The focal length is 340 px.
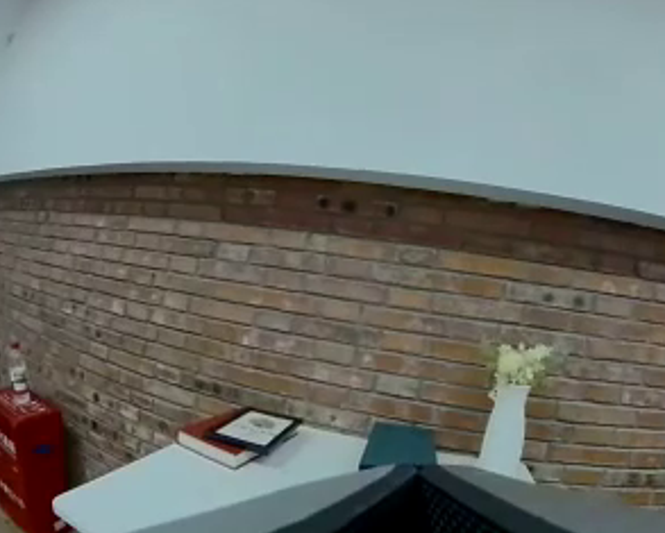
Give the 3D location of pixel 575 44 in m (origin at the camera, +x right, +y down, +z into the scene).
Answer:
(0.588, -0.601, 0.671)

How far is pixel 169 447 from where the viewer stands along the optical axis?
672 mm

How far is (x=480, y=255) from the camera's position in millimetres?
834

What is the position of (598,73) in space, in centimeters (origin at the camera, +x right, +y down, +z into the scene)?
(63.1, -51.1, 64.5)

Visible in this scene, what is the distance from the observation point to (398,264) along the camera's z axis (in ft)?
2.946

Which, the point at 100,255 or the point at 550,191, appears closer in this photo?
the point at 550,191

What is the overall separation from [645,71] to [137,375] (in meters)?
1.791

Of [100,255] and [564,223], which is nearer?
[564,223]

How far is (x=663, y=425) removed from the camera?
1.960 feet

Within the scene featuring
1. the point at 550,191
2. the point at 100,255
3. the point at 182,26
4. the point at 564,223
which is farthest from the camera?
the point at 100,255

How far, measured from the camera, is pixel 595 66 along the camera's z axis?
648 mm

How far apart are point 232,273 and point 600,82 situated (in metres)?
1.136

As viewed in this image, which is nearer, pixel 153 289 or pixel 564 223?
pixel 564 223

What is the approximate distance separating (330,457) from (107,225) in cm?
117.0

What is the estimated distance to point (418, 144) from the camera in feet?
2.549

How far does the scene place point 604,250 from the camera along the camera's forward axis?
0.728 m

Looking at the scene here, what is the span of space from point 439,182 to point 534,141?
0.246m

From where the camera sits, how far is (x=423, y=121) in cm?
78.0

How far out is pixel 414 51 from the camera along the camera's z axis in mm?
811

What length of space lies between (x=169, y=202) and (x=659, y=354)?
62.37 inches

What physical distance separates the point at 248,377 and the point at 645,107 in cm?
130.4

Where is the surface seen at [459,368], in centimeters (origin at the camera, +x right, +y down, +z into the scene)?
(32.0, 26.2, 80.7)

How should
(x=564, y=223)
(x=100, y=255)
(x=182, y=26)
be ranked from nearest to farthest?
(x=564, y=223)
(x=182, y=26)
(x=100, y=255)
